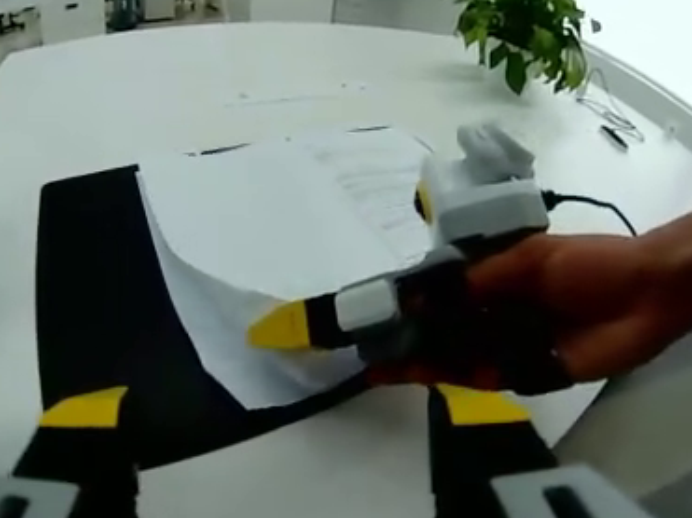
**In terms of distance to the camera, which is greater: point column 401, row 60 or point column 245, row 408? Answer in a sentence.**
Point column 401, row 60 sits farther back.

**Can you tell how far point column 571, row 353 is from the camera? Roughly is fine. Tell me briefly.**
Approximately 16 cm.

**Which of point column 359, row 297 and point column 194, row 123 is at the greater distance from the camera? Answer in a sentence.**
Point column 194, row 123 lies farther out.

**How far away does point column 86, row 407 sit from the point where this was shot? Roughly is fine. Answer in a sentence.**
It's 8 cm away.

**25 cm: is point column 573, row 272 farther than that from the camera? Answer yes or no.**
No.

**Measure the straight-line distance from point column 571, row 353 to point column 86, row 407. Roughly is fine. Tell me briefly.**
Estimated: 19 cm.

